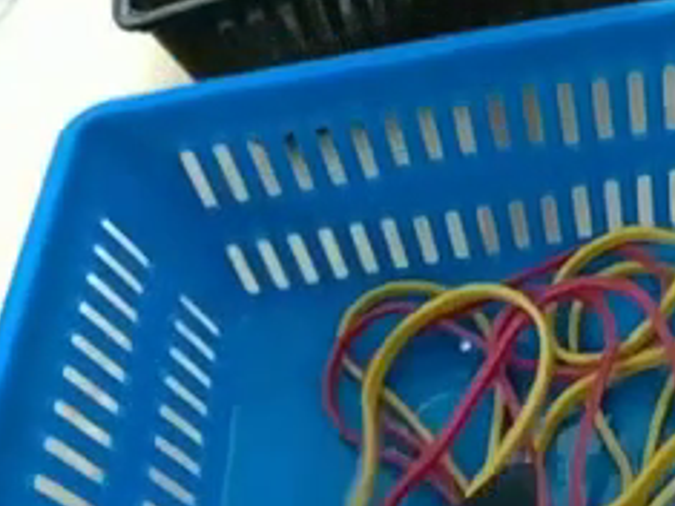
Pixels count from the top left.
So how far away from us is point (641,395) in this picture? Tell me briefly.

The depth of point (641,395) is 17.6cm.

Can you tell how much farther the camera is from point (47,87) than from point (119,300)? Use a full sentence.

Point (47,87) is more remote from the camera than point (119,300) by 13.1cm.

Depth estimate for point (340,148), please. Use a full sentence.

Relative to the camera, point (340,148) sits at a depth of 19.7cm.

Give me the depth of point (420,64). Use a full sentence.

The distance from the camera to point (420,64) comes out to 18.3cm.

How far do you reckon point (231,130) is from point (47,87)? Tell me briefly.

Measured in 3D, the distance from point (231,130) to point (47,87) is 14.5cm.

How far off is point (607,38) from whoever took this picture? Tell me briefly.

Measured from the camera, point (607,38) is 17.3cm away.

Estimate the distance from the camera to point (231,130). Use a full sentence.

The distance from the camera to point (231,130) comes out to 19.6cm.

need distance point (340,148) to point (607,38)
Tell me briefly.

The Euclidean distance from point (340,148) to point (607,38) measures 5.8cm.

